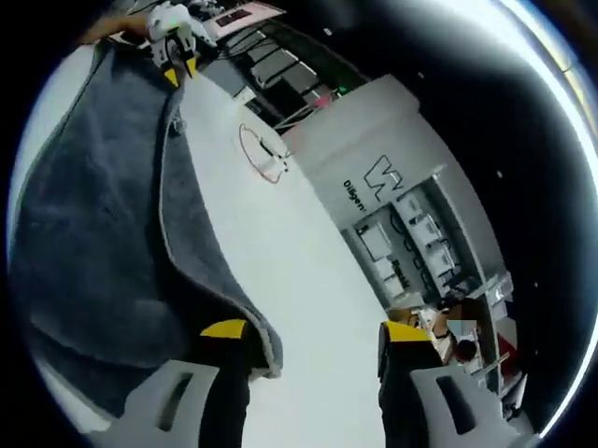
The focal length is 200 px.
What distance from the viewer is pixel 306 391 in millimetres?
135

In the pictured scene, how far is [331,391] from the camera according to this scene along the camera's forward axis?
0.155 m

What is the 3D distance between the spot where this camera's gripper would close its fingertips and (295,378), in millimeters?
76

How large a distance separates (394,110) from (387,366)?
2865 millimetres

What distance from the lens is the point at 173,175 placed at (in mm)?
155

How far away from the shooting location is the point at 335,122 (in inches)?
90.19

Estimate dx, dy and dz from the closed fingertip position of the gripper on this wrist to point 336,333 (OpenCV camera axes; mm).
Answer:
(24, 80, 112)

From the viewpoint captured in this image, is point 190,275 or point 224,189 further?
point 224,189

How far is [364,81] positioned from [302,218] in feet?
8.935

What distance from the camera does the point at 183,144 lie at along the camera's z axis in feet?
0.639

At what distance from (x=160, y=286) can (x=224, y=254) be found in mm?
77

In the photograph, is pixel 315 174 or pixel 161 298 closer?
pixel 161 298

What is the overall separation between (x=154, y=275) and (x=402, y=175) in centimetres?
243.2

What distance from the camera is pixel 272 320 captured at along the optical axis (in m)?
0.166

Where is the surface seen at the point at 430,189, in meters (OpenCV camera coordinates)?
(1.238, -0.455, 1.739)

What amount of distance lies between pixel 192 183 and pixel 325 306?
9.05 inches

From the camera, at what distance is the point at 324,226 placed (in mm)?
528

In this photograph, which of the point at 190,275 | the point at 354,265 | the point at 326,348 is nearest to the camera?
the point at 190,275

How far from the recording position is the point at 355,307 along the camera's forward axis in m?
0.351

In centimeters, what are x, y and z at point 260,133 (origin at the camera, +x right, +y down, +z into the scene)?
(-16.9, -33.5, 59.3)

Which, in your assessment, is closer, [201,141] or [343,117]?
[201,141]

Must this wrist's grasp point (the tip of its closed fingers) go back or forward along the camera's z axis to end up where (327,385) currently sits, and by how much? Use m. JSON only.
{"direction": "forward", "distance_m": 0.030}

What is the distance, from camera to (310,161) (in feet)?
8.016

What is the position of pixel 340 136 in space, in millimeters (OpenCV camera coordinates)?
(392, -1246, 2325)

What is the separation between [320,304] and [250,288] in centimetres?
12.1

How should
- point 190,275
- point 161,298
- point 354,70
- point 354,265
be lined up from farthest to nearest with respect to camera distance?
1. point 354,70
2. point 354,265
3. point 190,275
4. point 161,298

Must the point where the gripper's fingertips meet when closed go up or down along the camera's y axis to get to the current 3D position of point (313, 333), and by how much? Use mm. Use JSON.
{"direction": "down", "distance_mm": 58}
